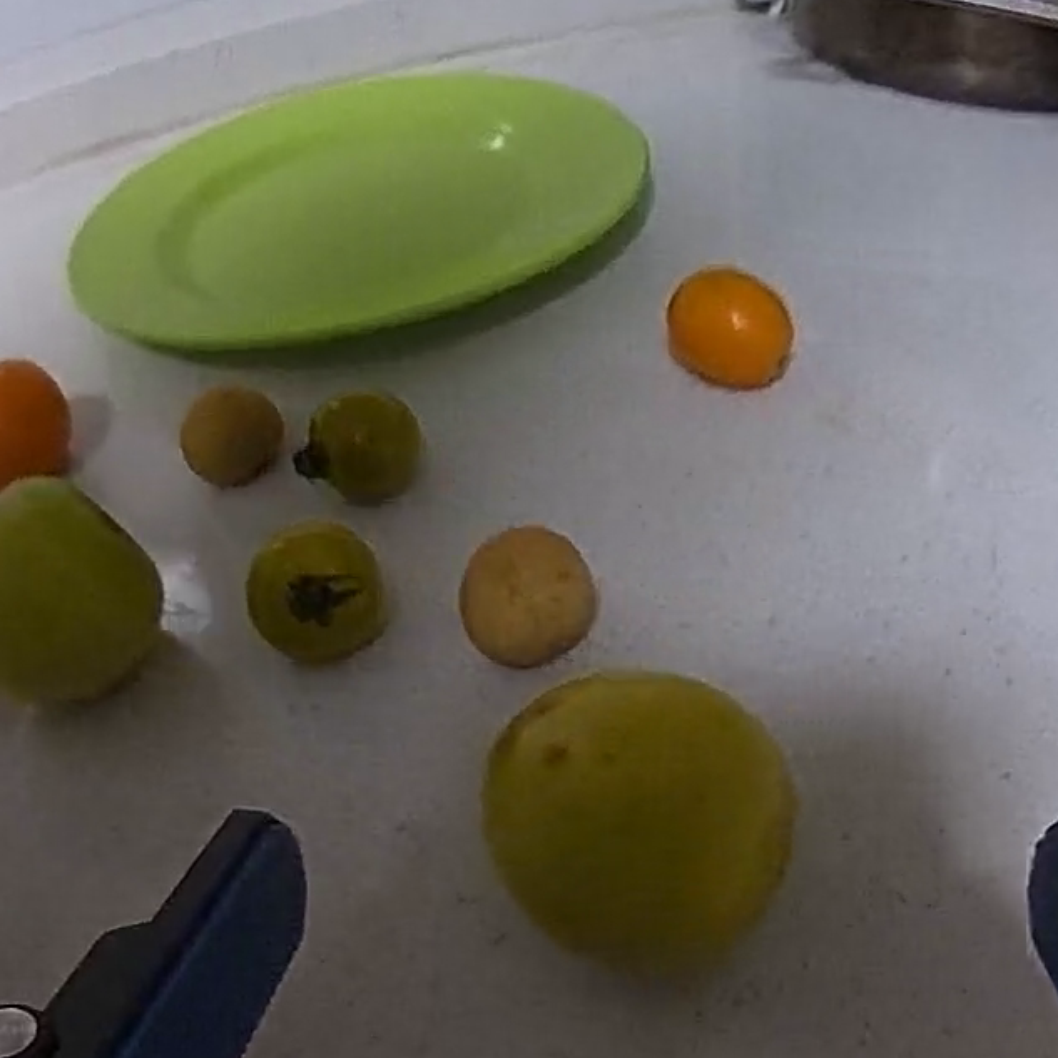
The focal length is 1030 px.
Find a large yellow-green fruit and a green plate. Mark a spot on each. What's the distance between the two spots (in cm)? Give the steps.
Large yellow-green fruit: at (637, 799), depth ≈ 14.1 cm
Green plate: at (368, 204), depth ≈ 36.6 cm
Gap in the image plane ≈ 19.4 cm
Depth gap = 36.6 − 14.1 = 22.5 cm
Distance = √(gap in the image plane² + depth gap²) = √(19.4² + 22.5²) = 29.7 cm
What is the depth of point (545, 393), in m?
0.284
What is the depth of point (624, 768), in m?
0.143
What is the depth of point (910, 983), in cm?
16.2
